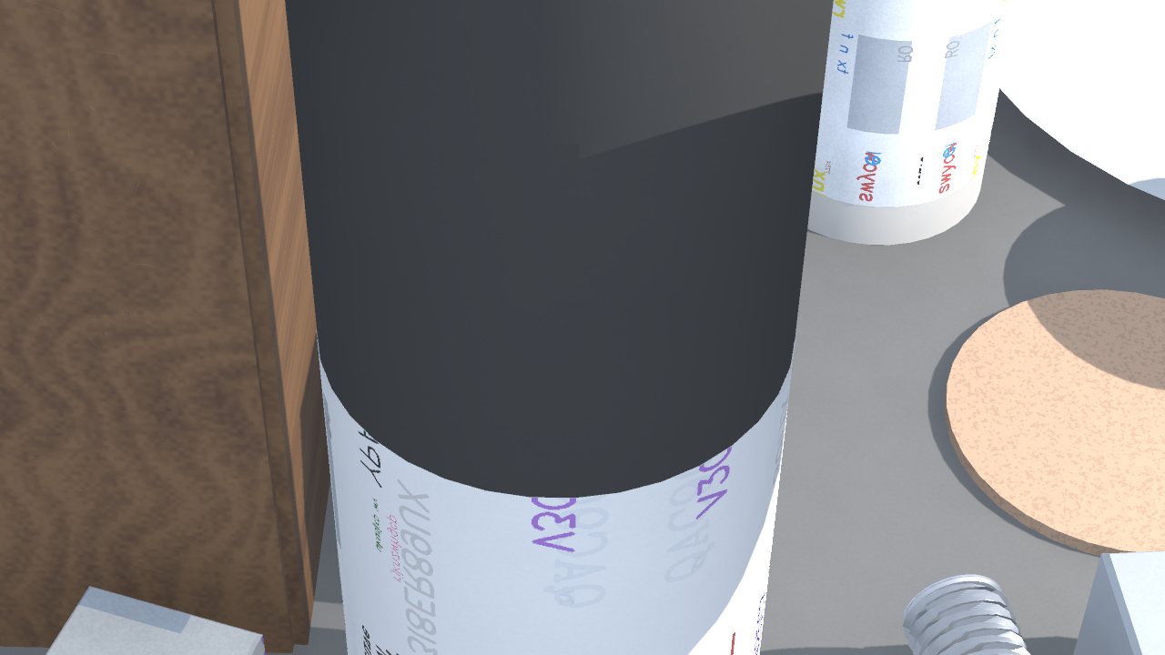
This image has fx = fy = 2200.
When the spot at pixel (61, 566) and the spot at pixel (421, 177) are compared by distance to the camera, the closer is the spot at pixel (421, 177).
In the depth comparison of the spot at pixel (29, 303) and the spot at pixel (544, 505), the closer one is the spot at pixel (544, 505).
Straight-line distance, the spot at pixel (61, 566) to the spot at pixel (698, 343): 22.3 cm.
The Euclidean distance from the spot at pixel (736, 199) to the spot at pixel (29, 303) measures 18.5 cm.
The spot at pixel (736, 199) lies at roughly 34.1 cm from the camera.
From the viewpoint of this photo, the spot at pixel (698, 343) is 35.8 cm away.
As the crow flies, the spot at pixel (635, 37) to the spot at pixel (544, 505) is 9.4 cm.
